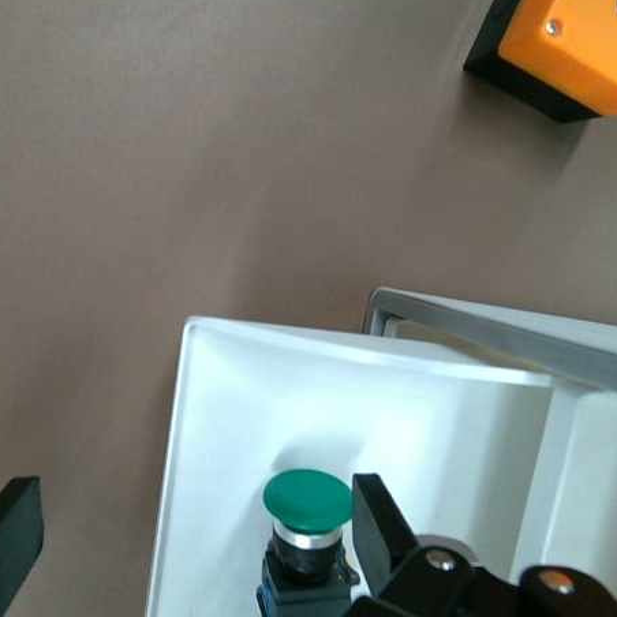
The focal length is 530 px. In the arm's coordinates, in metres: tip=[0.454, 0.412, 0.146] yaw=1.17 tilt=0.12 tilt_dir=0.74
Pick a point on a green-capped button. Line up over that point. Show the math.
Green-capped button: at (310, 501)
Where the gripper would land: (188, 409)
Gap right in the picture ≈ 0.048 m
Gap up in the picture ≈ -0.035 m
Picture right, in the arm's axes = (cos(yaw), sin(yaw)) = (cos(1.17), sin(1.17)) = (0.390, 0.921)
Picture up, in the arm's axes = (-sin(yaw), cos(yaw)) = (-0.921, 0.390)
Move = gap right × picture right + gap up × picture up = 0.048 × (0.390, 0.921) + (-0.035) × (-0.921, 0.390) = (0.051, 0.031) m
Target = tip + move = (0.454, 0.412) + (0.051, 0.031) = (0.505, 0.443) m
Distance to move = √(0.051² + 0.031²) = 0.060 m
Lined up before the move (within 0.02 m)? 0.060 ≥ 0.02, so no
